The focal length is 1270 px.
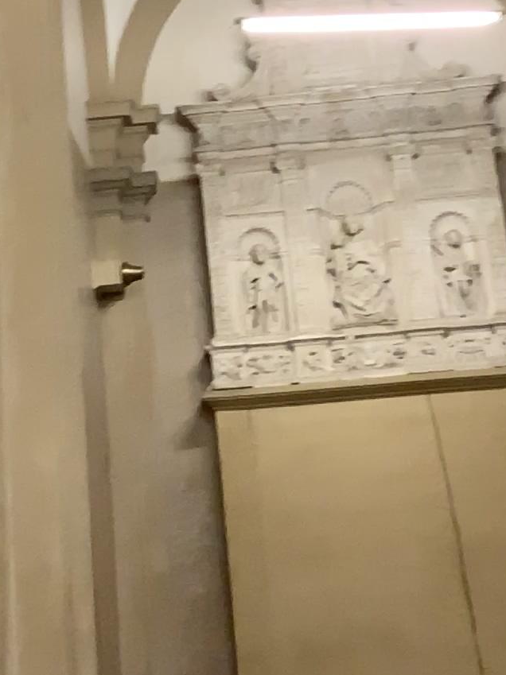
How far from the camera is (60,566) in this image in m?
4.02

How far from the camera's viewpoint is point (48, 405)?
4.03 metres

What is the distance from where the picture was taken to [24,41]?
4227 mm

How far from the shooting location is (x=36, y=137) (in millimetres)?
4200
